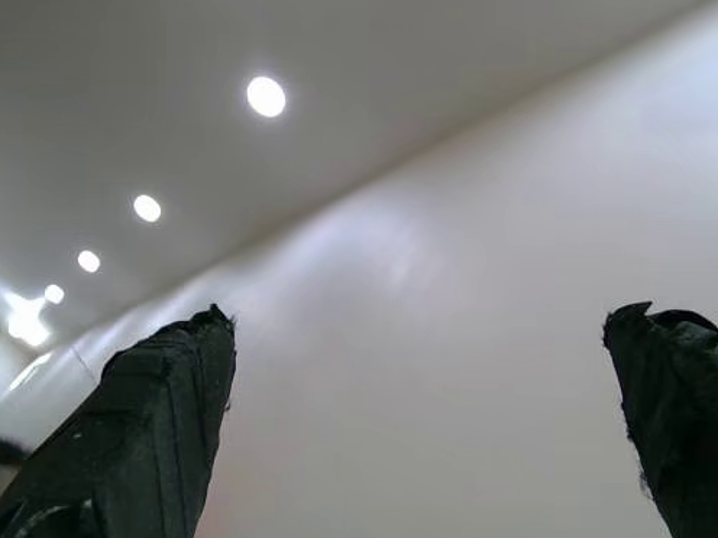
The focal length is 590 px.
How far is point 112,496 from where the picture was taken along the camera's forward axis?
0.204 ft

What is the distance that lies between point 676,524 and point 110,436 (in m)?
0.08

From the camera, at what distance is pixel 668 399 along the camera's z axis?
83 millimetres

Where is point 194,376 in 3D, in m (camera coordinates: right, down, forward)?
(-0.024, 0.016, 0.086)

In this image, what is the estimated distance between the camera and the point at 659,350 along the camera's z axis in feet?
0.28

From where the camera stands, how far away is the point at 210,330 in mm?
96

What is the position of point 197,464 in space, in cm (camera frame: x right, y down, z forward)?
(-2.3, 2.9, 8.6)

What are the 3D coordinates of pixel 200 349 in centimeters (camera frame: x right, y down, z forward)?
(-2.4, 1.2, 9.0)

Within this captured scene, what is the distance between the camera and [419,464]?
30.78 inches

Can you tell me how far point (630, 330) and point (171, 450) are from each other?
2.80 inches

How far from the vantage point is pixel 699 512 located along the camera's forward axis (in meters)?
0.08

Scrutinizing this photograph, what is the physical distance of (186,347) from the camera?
0.283 ft

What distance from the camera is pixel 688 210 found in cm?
82.3

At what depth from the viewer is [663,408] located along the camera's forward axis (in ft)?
0.28
